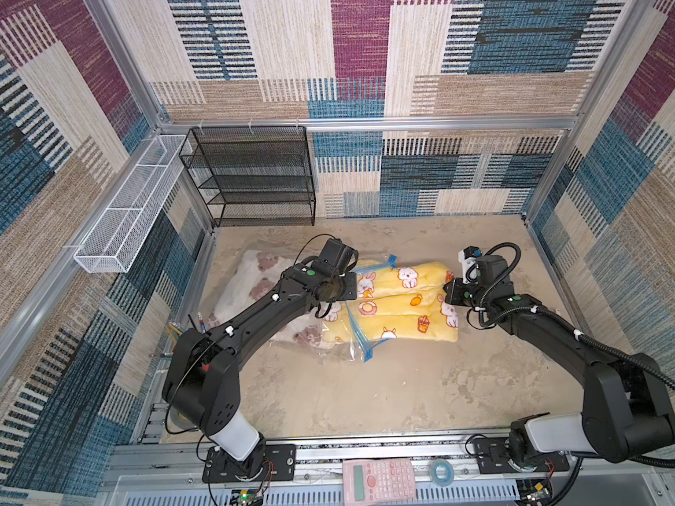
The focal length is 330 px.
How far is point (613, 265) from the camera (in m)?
0.864
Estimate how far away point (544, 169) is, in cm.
110.9
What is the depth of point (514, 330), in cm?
63.0
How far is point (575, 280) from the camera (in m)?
1.028
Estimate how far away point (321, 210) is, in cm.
123.0
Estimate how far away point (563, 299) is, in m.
1.066
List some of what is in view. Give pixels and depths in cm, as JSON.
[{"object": "black wire shelf rack", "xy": [251, 177], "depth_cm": 113.2}]
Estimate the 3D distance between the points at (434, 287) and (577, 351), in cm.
42.7
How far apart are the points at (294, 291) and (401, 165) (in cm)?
68.3
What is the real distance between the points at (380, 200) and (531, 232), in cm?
57.5
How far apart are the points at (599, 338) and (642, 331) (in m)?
0.159
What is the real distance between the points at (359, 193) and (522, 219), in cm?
61.4
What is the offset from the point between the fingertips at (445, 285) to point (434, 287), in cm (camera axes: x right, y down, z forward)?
-3.0, 0.3, -0.5
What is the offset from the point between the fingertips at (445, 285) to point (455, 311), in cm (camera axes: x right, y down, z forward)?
1.8, 6.6, -2.9
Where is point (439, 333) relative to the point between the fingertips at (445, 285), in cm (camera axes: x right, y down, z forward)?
-2.7, 12.1, -4.1
